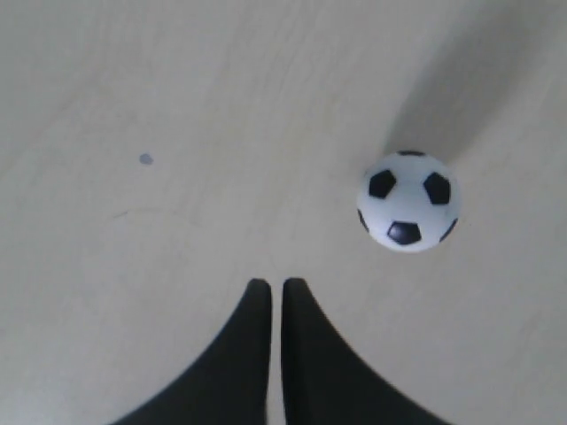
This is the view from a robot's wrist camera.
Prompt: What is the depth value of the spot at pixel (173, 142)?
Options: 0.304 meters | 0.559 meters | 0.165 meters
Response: 0.165 meters

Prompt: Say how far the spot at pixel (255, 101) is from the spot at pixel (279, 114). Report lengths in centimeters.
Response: 1.0 centimeters

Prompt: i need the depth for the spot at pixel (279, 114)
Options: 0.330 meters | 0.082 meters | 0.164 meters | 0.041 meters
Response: 0.164 meters

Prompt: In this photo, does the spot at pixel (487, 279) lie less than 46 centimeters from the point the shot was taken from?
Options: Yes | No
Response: Yes

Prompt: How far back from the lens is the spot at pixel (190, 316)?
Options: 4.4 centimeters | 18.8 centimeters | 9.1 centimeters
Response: 18.8 centimeters

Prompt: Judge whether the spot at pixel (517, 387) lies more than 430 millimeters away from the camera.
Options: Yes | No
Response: No

